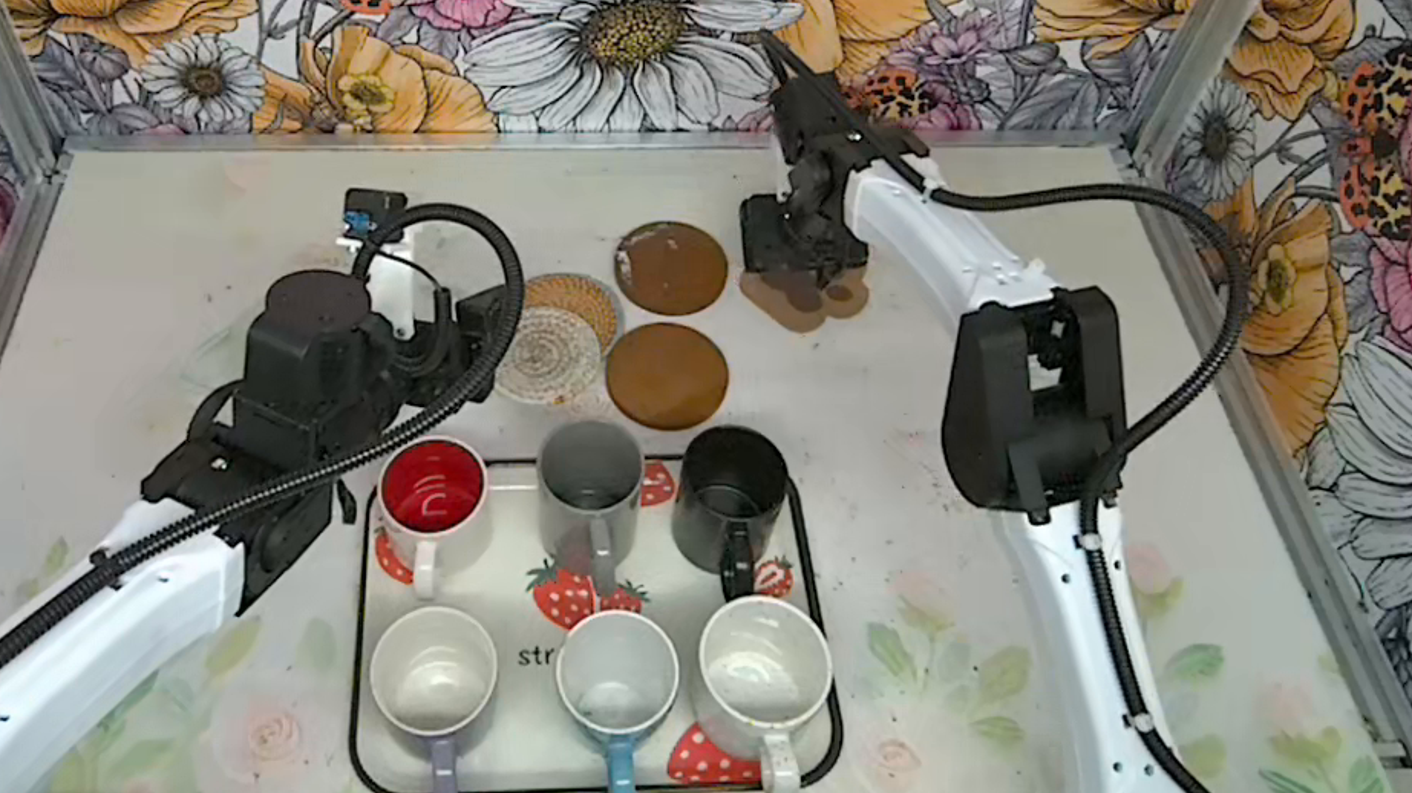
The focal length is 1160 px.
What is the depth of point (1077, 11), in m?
1.173
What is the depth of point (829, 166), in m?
0.868
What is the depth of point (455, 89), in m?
1.246
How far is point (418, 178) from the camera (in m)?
1.226
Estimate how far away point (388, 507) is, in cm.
87.5
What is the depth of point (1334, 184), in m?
1.004
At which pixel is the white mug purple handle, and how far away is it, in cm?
(434, 671), 86.6 cm
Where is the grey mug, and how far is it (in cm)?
(588, 473), 86.2 cm
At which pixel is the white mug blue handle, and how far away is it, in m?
(617, 677), 0.861 m
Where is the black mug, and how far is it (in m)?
(731, 492), 0.948 m
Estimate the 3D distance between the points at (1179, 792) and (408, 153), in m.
0.897
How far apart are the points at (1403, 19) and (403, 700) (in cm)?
94.3
